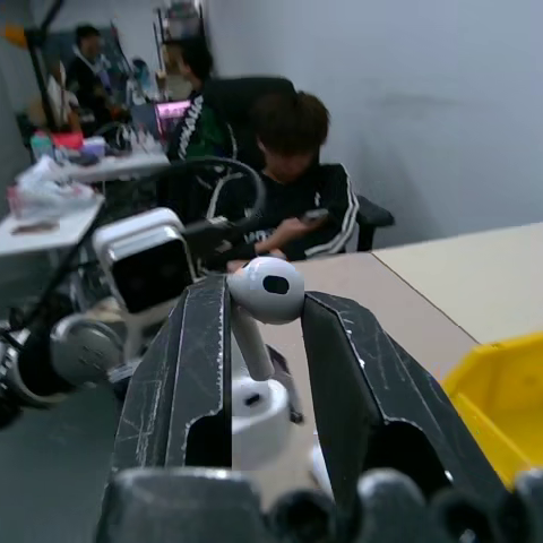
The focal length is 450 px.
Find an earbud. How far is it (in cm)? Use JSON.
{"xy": [267, 287], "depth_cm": 10.0}
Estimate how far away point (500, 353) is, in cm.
36.3
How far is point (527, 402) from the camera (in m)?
0.389
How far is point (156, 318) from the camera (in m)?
0.245
